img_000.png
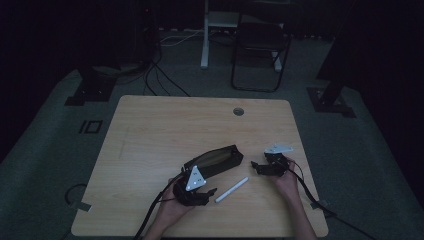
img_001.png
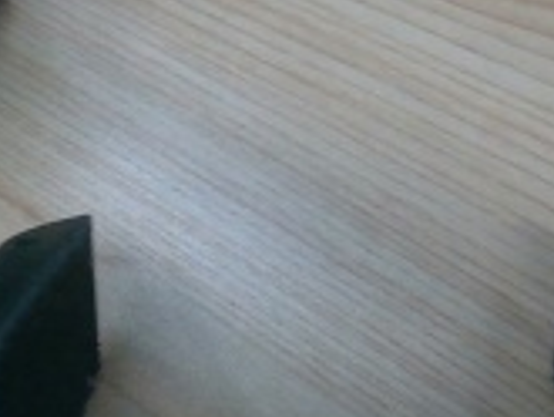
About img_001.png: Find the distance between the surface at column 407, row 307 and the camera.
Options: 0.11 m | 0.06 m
0.11 m

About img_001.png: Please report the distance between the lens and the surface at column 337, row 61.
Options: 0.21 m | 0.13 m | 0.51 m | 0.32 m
0.13 m

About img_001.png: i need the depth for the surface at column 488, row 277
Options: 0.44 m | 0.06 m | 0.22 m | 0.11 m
0.11 m

